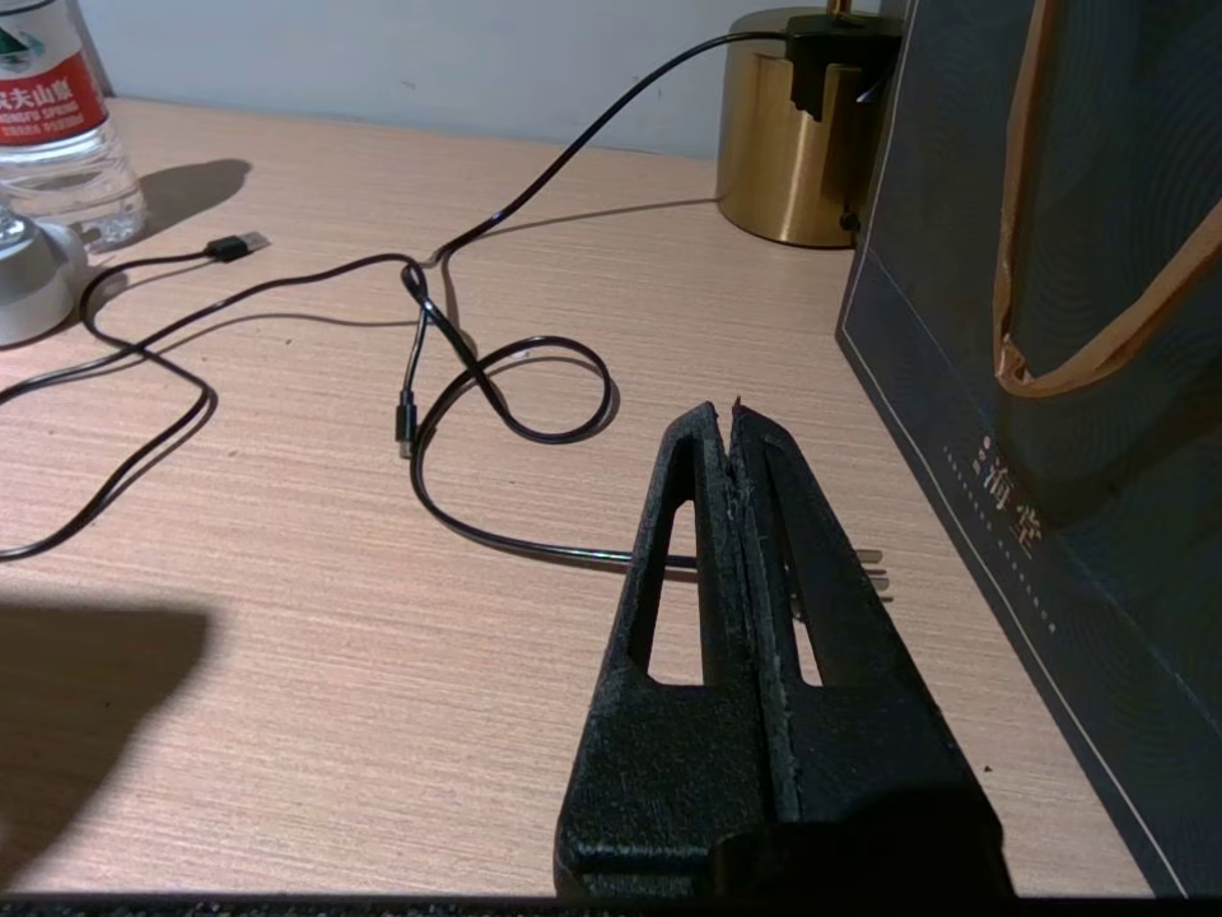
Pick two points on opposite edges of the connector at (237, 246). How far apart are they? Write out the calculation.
Real size ~ 3.4 cm
Edges: (207, 254), (267, 239)
Apparent size = sqrt((267 - 207)**2 + (254 - 239)**2) = 62 px
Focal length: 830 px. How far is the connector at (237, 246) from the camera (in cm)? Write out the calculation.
Depth = focal length * real size / apparent size = 830 * 3.4 / 62 = 45.5 cm
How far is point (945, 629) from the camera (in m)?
0.29
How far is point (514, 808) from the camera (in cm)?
23.8
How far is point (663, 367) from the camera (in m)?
0.40
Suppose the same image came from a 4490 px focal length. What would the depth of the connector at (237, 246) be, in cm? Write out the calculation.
Depth = focal length * real size / apparent size = 4490 * 3.4 / 62 = 246.2 cm
